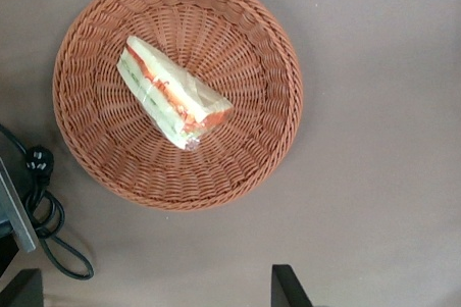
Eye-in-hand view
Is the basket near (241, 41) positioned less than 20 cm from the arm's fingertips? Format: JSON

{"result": false}

